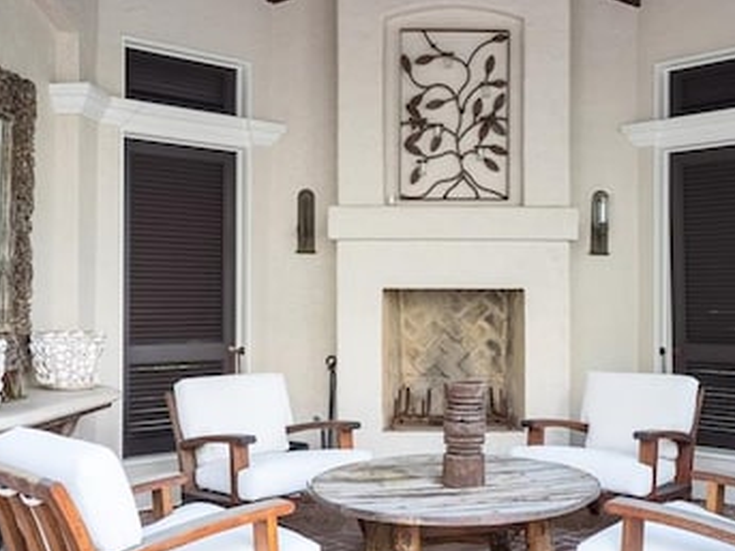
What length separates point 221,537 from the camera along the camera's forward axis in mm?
3361

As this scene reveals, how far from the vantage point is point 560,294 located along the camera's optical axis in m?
5.89

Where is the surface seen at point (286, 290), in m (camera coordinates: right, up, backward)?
(-0.54, -0.10, -6.42)

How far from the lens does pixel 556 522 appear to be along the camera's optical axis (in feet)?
16.4

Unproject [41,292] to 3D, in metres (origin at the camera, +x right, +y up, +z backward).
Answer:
(-1.76, -0.09, -5.32)

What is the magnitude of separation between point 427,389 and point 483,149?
1.65 meters

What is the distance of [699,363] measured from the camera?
584cm

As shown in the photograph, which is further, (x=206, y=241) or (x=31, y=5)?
(x=206, y=241)

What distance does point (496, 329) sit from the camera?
6342 mm

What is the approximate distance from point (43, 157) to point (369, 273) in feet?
6.53

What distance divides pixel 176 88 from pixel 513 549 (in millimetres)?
3540

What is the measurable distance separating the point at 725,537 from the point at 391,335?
3603 millimetres

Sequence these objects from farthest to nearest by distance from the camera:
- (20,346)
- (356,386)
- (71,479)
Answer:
(356,386), (20,346), (71,479)

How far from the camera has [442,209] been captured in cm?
597

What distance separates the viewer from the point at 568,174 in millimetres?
5962

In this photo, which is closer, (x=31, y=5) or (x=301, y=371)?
(x=31, y=5)

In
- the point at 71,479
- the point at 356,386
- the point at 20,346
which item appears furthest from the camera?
the point at 356,386

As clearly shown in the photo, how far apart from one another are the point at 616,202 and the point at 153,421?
3.29 m

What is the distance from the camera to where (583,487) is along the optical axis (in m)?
3.89

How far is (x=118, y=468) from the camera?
9.64ft

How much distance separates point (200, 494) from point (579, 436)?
7.61ft

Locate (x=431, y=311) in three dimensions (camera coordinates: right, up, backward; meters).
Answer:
(0.44, -0.24, -6.36)
